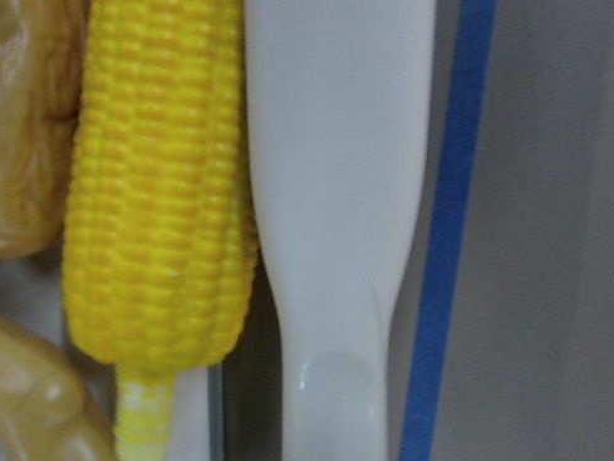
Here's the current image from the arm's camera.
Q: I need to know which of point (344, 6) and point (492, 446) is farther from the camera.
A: point (492, 446)
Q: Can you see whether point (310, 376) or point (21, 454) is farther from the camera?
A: point (21, 454)
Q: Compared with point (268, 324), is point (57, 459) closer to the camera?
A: Yes.
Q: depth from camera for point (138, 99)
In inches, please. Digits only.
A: 4.9
